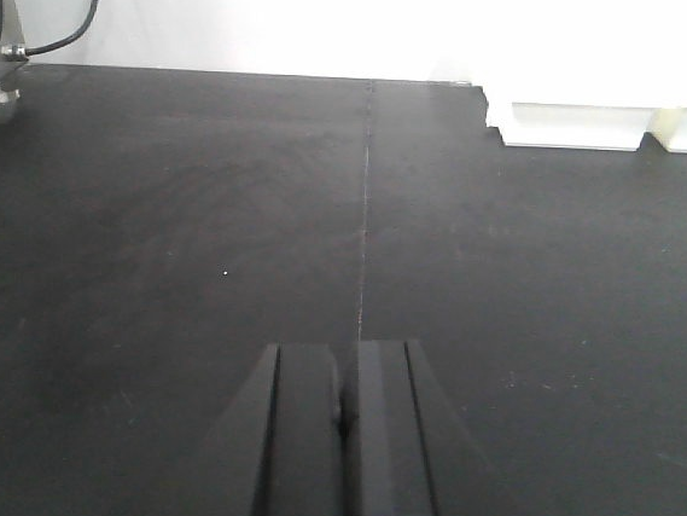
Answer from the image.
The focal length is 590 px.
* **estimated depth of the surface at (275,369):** 10.3 centimeters
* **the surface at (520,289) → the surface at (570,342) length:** 5.3 centimeters
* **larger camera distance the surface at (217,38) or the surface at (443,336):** the surface at (217,38)
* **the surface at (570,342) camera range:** 35.7 centimeters
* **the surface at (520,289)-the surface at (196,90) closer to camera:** the surface at (520,289)
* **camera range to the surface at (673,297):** 39.8 centimeters
